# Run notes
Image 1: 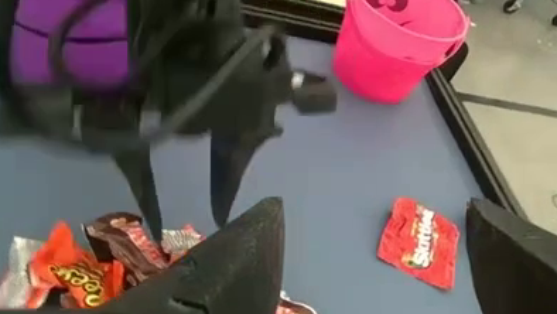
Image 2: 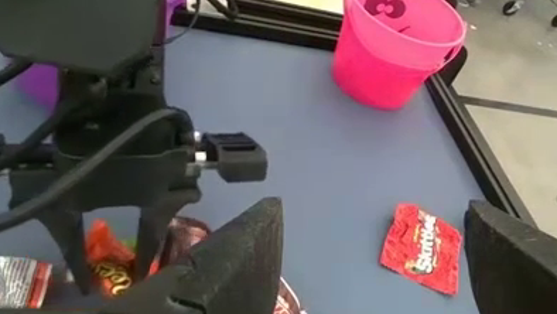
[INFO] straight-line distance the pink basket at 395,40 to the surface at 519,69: 105 inches
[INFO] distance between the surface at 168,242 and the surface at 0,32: 8 inches
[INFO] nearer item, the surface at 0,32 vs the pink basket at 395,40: The surface at 0,32
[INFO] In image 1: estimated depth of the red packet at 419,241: 16 inches
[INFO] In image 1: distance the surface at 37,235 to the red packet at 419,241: 12 inches
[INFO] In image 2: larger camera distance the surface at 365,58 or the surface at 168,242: The surface at 365,58
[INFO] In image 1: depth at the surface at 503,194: 19 inches
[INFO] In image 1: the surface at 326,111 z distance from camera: 11 inches
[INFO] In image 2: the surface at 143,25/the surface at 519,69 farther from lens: The surface at 519,69
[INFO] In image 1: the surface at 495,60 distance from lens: 106 inches
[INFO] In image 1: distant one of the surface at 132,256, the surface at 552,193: The surface at 552,193
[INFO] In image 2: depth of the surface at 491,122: 86 inches
